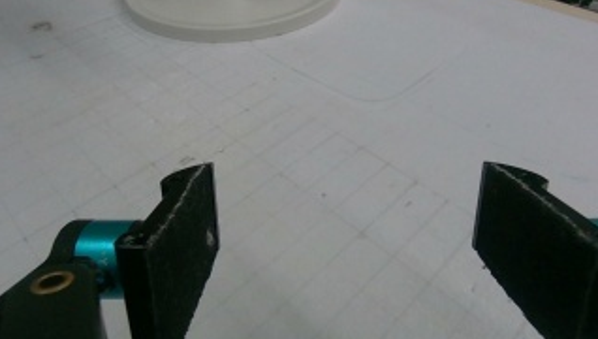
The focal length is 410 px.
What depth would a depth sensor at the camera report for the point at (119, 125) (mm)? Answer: 263mm
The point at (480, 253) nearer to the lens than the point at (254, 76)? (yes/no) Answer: Yes
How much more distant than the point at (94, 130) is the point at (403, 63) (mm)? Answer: 46mm
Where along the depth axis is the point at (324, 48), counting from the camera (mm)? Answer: 325mm
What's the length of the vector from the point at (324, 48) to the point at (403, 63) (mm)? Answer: 63mm
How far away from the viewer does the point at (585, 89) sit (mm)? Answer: 278mm
